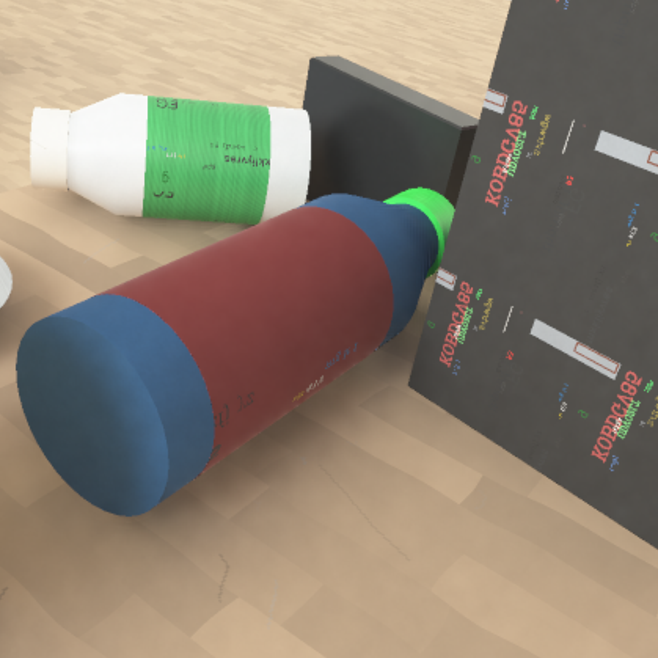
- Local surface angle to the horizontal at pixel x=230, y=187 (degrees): 89°
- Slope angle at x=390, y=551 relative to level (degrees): 0°
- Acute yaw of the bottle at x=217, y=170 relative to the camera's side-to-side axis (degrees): 10°
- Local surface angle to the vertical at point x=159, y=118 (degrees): 60°
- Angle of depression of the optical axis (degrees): 31°
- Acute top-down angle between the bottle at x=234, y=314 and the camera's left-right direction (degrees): 56°
